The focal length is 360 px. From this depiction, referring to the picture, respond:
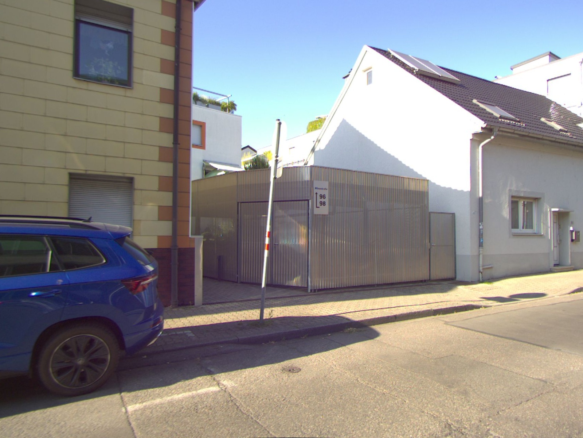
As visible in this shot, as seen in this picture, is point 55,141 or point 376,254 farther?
point 376,254

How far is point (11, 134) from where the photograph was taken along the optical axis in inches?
226

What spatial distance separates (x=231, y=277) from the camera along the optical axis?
9.87 m

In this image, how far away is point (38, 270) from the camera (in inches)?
132

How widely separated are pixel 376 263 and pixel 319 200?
2503mm

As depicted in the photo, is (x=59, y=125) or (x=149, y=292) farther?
(x=59, y=125)

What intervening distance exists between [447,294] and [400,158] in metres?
5.62

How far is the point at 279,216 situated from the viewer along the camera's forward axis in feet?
29.9

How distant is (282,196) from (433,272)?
5.48 meters

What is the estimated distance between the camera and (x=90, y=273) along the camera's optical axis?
3510mm

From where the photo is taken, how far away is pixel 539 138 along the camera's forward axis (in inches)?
481

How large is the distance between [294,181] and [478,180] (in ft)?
20.7

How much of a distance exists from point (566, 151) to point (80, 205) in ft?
52.2

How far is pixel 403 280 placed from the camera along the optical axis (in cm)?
1030

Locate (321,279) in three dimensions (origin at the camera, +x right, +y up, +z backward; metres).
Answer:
(0.76, -1.44, -8.94)

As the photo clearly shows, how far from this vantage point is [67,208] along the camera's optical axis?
6.30 m

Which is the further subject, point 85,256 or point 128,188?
point 128,188

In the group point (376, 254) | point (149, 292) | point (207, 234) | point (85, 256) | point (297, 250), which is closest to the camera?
point (85, 256)

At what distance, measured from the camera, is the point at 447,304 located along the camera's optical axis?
8075 mm

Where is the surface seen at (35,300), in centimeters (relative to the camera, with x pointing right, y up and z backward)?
(-230, -71, -323)

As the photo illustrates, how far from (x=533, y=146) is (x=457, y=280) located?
572 centimetres

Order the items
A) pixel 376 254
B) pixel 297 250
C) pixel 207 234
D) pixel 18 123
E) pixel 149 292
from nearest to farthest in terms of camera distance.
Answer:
pixel 149 292 → pixel 18 123 → pixel 297 250 → pixel 376 254 → pixel 207 234

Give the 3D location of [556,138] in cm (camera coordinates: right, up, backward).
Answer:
(961, 278, -1302)
